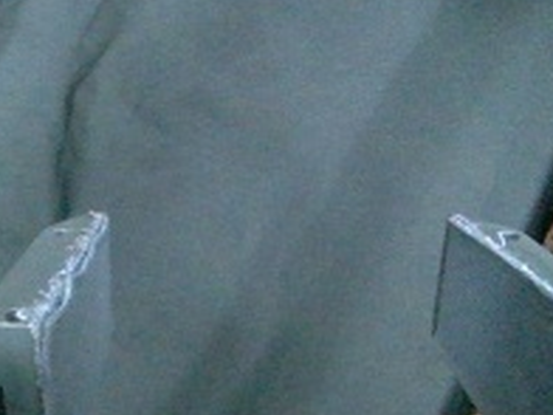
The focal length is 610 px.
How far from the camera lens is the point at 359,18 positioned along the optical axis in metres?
0.193

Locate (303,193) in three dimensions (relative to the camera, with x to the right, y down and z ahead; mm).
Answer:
(7, -4, 185)

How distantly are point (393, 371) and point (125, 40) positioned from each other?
129mm

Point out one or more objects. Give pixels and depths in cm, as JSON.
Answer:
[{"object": "dark green folded cloth", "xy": [289, 162], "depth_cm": 18.5}]

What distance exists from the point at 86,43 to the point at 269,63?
0.204ft

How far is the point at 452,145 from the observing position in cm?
19.9

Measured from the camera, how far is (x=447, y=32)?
0.201 m

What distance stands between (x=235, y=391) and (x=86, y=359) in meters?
0.095

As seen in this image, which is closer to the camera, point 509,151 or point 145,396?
point 145,396

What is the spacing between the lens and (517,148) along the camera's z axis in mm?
205

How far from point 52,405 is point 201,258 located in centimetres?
10.6

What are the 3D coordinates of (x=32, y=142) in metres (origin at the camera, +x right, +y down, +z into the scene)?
(-0.080, -0.021, 0.193)

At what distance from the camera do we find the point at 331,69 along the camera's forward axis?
19.0cm

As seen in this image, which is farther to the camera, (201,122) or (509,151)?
(509,151)

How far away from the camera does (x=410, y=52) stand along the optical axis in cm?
19.7

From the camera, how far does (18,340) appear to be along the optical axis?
0.067 meters

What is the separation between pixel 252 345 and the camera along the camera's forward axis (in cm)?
17.7
